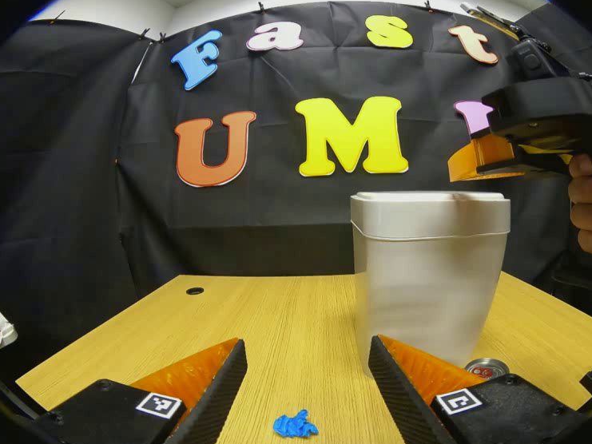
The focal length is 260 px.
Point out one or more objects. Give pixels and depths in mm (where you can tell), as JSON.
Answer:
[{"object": "pop can", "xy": [487, 368]}, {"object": "garbage bin", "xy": [428, 279], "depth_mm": 233}, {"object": "tabletop", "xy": [264, 327], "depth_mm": 438}]

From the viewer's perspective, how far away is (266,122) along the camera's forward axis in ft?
2.368

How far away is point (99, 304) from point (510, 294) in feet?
4.031

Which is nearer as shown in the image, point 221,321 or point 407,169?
point 221,321

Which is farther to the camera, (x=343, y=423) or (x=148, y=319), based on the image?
(x=148, y=319)

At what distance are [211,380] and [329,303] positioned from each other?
1.538 ft

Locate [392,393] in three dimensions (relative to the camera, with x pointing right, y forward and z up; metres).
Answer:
(0.044, 0.086, -0.089)

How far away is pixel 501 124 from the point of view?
12.1 centimetres

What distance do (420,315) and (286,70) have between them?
2.763ft

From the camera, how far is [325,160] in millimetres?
696

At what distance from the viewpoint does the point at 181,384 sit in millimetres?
81

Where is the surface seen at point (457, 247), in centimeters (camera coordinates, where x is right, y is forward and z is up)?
(16.5, 22.3, -2.8)

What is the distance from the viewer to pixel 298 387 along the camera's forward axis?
0.270 m

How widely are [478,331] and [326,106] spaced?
72.5cm

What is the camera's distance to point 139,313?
0.479 m

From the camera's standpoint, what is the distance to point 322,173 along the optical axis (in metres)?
0.700

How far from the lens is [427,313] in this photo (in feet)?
0.780

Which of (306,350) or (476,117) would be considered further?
(476,117)
